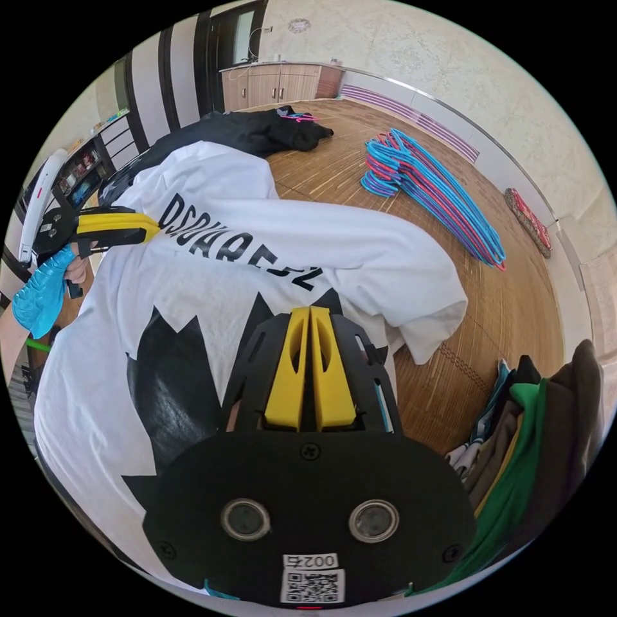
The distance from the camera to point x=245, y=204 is 7.3in.
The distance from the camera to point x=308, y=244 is 6.8in.
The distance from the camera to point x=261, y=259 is 6.8in.
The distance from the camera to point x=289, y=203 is 7.0in.
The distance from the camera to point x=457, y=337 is 9.0in.
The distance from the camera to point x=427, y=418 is 7.1in.
